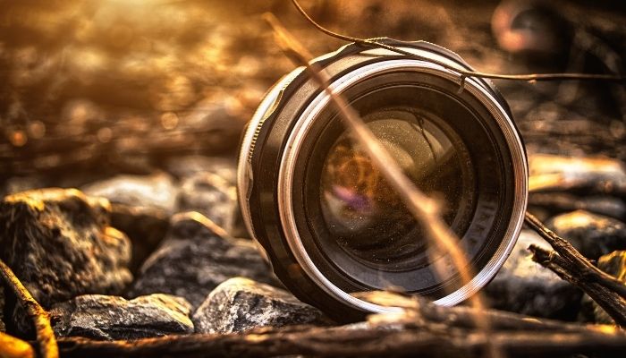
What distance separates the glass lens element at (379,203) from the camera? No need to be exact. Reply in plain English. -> The glass lens element at (379,203) lies at roughly 17 centimeters from the camera.
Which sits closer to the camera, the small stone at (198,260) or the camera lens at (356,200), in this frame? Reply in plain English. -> Of the small stone at (198,260) and the camera lens at (356,200), the shallower in depth is the camera lens.
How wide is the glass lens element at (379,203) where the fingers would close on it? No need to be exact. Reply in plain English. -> To grasp the glass lens element at (379,203), the gripper must open about 4 centimeters.
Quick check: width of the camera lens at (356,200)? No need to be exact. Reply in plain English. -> In reality, the camera lens at (356,200) is 6 centimeters wide.
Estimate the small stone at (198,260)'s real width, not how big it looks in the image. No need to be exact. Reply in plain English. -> Edge to edge, the small stone at (198,260) spans 3 centimeters.
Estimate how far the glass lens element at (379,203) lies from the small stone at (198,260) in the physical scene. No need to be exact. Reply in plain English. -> The distance separating the small stone at (198,260) and the glass lens element at (379,203) is roughly 6 centimeters.
